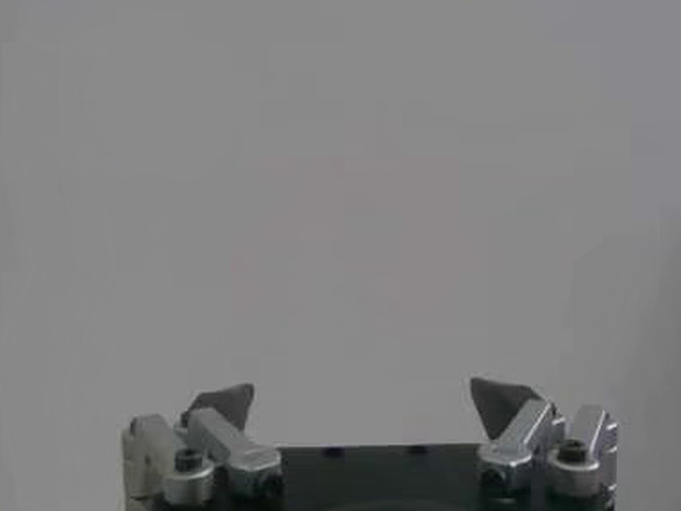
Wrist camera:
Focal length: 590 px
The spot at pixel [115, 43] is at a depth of 57 cm.
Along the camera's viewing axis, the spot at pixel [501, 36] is 65 cm out.
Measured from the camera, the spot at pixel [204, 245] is 56 cm away.
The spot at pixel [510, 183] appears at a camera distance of 62 cm.
